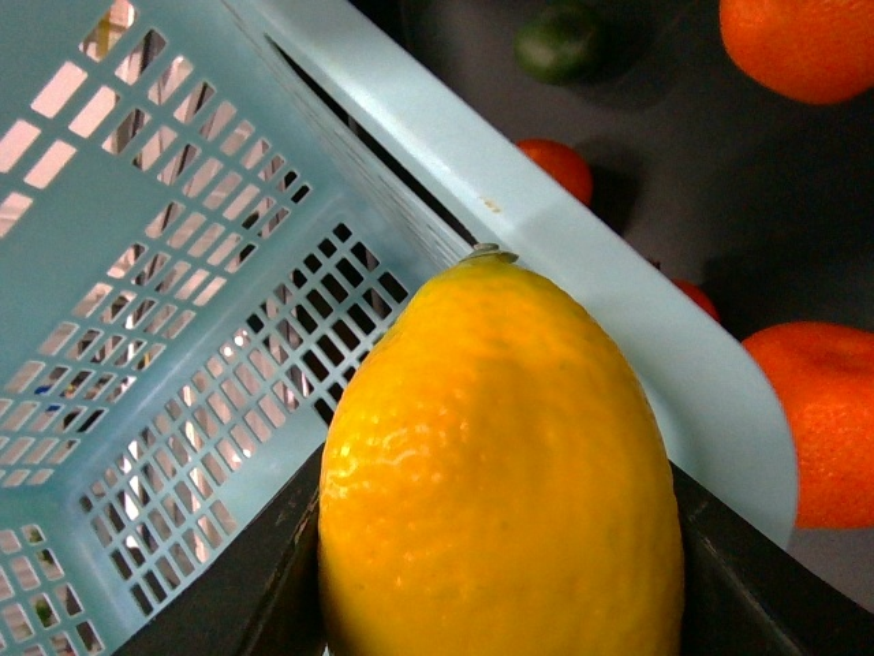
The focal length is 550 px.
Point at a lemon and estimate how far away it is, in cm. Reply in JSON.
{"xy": [499, 479], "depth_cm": 6.3}
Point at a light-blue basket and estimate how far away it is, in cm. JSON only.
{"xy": [164, 274], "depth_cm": 28.6}
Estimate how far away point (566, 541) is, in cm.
6.2
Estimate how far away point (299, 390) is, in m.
0.328
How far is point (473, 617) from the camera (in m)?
0.061
